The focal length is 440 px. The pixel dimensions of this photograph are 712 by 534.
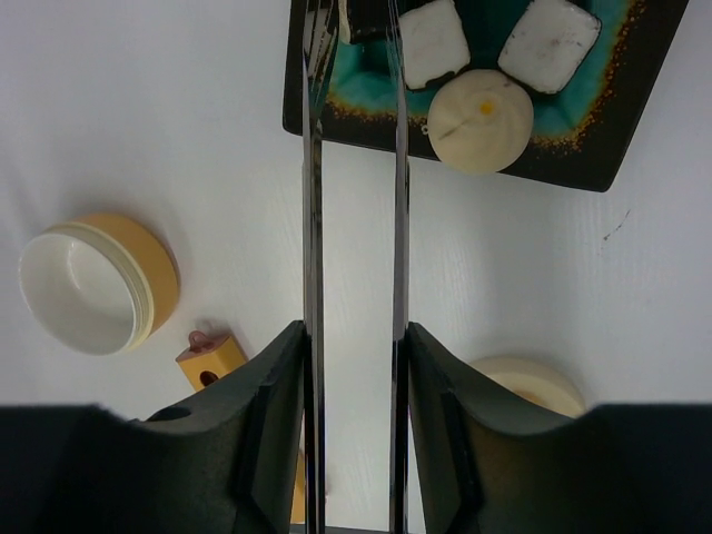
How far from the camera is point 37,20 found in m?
0.320

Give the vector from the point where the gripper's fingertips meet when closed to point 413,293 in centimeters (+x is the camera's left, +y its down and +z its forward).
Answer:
(-4.2, -0.3, 18.3)

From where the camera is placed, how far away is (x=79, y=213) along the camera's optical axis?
1.234ft

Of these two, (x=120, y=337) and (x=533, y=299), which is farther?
(x=120, y=337)

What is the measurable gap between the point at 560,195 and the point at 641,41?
0.302ft

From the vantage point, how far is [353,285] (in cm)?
34.2

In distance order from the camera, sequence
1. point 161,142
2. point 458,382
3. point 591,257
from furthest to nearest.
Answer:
point 161,142 > point 591,257 > point 458,382

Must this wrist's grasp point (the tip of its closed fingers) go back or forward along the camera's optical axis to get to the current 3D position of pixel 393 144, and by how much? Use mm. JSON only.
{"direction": "forward", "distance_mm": 124}

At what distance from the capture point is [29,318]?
1.445ft

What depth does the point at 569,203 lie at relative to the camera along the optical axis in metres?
0.283

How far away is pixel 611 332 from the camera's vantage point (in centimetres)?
30.9

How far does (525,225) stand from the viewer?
0.295m

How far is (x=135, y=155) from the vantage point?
0.342 m

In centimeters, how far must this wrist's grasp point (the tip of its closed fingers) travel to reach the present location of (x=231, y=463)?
9.1

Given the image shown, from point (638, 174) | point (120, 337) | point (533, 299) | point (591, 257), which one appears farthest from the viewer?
point (120, 337)

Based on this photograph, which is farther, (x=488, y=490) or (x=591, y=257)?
(x=591, y=257)

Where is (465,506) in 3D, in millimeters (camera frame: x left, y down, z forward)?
(-16, 36, 67)

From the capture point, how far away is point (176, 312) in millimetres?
393

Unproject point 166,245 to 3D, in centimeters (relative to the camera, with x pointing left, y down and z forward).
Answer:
(16.5, -2.3, 36.8)

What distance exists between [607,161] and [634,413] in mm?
261

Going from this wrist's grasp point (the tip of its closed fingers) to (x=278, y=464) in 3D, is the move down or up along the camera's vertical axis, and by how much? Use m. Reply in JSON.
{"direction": "down", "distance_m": 0.022}

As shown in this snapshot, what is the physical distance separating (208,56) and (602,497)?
13.33 inches

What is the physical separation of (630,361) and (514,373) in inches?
3.24

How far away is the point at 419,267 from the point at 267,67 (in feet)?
0.575

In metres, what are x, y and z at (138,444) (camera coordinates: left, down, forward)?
(0.021, 0.017, 0.042)

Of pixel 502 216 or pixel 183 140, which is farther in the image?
pixel 183 140

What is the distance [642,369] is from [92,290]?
469mm
